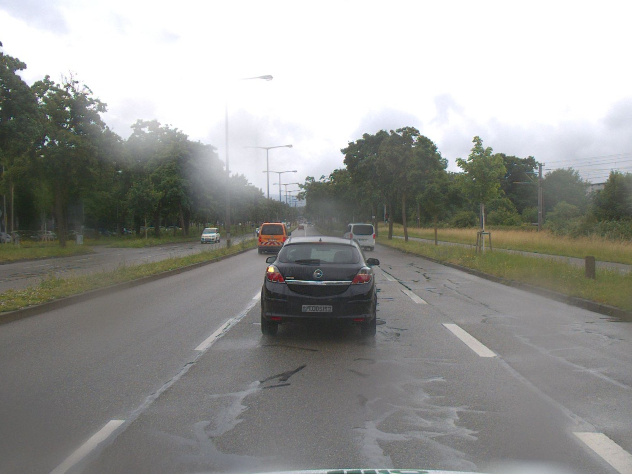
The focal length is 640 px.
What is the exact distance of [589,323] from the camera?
10.8m

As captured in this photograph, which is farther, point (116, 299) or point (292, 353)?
point (116, 299)

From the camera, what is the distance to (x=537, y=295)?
1560 cm

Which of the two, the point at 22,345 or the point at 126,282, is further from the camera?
the point at 126,282

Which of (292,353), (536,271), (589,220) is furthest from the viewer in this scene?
(589,220)

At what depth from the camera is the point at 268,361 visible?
8249mm

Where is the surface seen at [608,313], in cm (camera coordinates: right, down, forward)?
(587, 146, 1256)

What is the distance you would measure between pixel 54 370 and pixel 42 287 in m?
7.40

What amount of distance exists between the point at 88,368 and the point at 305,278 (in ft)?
9.23

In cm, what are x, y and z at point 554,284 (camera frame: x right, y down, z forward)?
(616, 117, 1626)

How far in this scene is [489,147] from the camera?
2873cm

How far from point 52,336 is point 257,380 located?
3.17m

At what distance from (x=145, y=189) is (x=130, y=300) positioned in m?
56.9

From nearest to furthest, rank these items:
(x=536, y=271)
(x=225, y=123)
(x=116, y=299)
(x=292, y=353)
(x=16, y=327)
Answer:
(x=292, y=353) < (x=16, y=327) < (x=116, y=299) < (x=536, y=271) < (x=225, y=123)

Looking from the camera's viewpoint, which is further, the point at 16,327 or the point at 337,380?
the point at 16,327

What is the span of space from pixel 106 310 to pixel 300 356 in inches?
205

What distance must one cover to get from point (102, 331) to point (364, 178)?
55996 millimetres

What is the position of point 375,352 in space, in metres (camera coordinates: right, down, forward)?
(0.77, 1.42, 8.23)

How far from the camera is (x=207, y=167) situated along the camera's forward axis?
7780cm

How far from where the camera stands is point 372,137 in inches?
2471

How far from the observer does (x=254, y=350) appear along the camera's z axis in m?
8.13

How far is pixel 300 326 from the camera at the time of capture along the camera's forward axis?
8.29 m

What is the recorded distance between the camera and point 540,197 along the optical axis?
255 ft
